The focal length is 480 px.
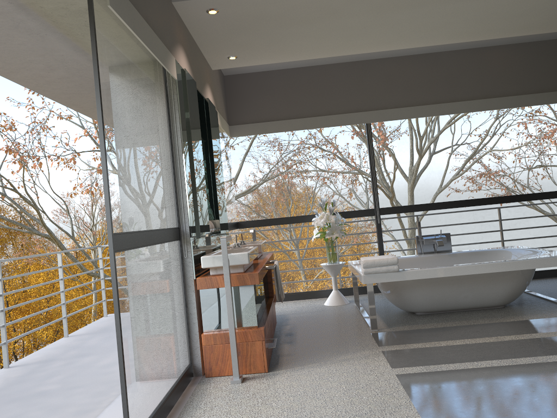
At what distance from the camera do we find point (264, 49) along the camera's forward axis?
4872 millimetres

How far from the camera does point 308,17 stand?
4.19 metres

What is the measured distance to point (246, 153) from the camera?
18.9 meters

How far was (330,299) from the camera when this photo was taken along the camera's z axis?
5.69 metres

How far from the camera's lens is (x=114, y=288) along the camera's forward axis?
2232 millimetres

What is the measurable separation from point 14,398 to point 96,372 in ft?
1.98

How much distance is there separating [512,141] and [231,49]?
17.5ft

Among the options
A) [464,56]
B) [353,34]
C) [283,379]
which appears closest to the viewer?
[283,379]

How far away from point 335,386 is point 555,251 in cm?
292

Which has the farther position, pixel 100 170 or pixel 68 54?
pixel 100 170

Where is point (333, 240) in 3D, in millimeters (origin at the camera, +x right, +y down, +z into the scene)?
(631, 417, 5570)

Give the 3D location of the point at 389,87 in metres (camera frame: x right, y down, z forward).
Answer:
(1.42, -1.50, 6.20)

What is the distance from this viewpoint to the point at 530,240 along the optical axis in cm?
770

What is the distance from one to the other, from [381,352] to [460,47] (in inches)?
166

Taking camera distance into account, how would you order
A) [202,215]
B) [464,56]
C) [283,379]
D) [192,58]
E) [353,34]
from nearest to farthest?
[283,379], [202,215], [192,58], [353,34], [464,56]

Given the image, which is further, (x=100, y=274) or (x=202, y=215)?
(x=100, y=274)

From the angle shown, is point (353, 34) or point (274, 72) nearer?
point (353, 34)

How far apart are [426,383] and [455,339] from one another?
986 mm

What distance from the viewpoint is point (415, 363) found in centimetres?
330

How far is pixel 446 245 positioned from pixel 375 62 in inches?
97.8

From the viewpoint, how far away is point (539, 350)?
130 inches

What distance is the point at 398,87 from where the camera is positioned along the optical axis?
6.20 metres

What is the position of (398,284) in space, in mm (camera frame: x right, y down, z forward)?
(1135, 764, 4565)
